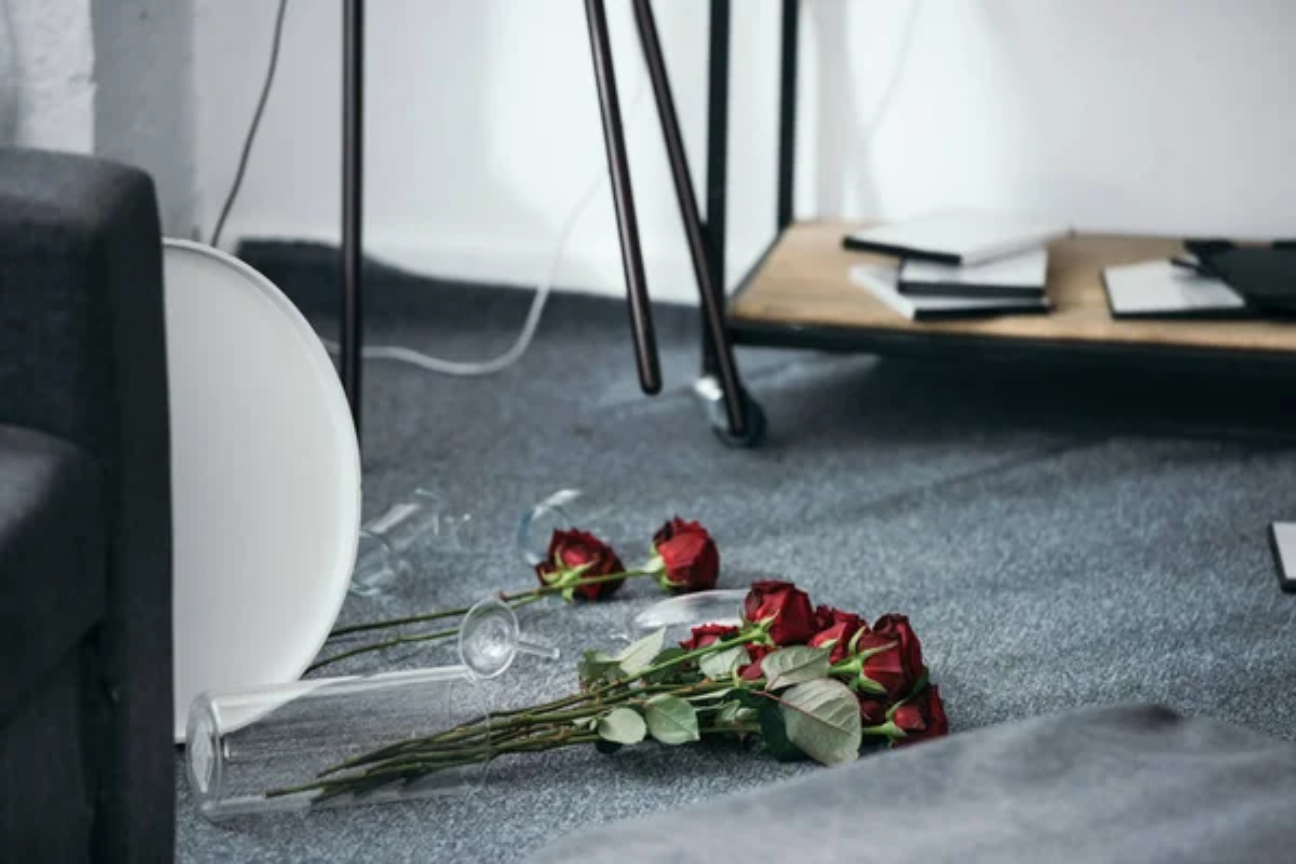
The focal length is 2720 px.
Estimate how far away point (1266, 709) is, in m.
2.284
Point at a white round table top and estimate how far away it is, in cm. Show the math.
Location: (253, 478)
Endpoints: (240, 262), (262, 681)
Apparent size = sqrt((262 - 240)^2 + (681 - 262)^2) = 420 px
True size ≈ 33.6 cm
Distance from the camera = focal length * true size / apparent size = 2720 * 33.6 / 420 = 217.6 cm
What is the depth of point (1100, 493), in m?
2.743
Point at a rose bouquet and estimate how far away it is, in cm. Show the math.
Location: (698, 698)
Endpoints: (271, 795), (919, 659)
Apparent size = sqrt((919 - 271)^2 + (795 - 659)^2) = 662 px
True size ≈ 53.0 cm
Distance from the camera = focal length * true size / apparent size = 2720 * 53.0 / 662 = 217.8 cm
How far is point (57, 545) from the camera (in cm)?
180.3
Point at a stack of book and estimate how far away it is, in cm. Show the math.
Location: (957, 264)
Endpoints: (852, 268), (1046, 264)
Apparent size = sqrt((1046 - 852)^2 + (268 - 264)^2) = 194 px
True size ≈ 20.5 cm
Distance from the camera = focal length * true size / apparent size = 2720 * 20.5 / 194 = 287.4 cm
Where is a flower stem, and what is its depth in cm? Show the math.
Location: (506, 597)
Endpoints: (329, 636), (653, 571)
Apparent size = sqrt((653 - 329)^2 + (636 - 571)^2) = 330 px
True size ≈ 29.6 cm
Distance from the camera = focal length * true size / apparent size = 2720 * 29.6 / 330 = 244.0 cm
